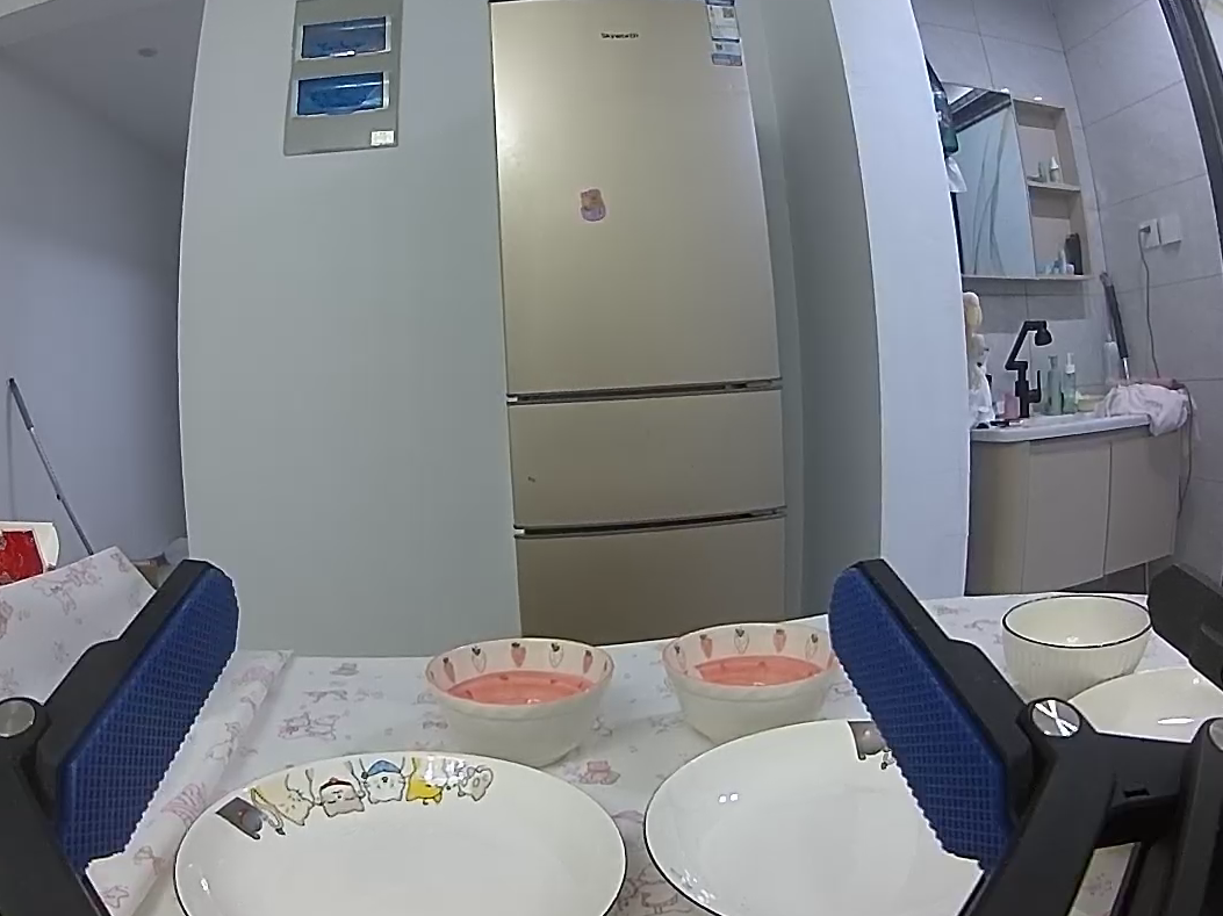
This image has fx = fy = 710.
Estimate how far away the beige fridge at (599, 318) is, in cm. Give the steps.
Actual size ~ 50.8 cm
Endpoints: (506, 323), (774, 311)
Apparent size = sqrt((774 - 506)**2 + (323 - 311)**2) = 268 px
Distance = focal length * actual size / apparent size = 710 * 50.8 / 268 = 134.6 cm
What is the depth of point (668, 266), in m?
1.304
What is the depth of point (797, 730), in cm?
34.7
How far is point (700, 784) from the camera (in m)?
0.315
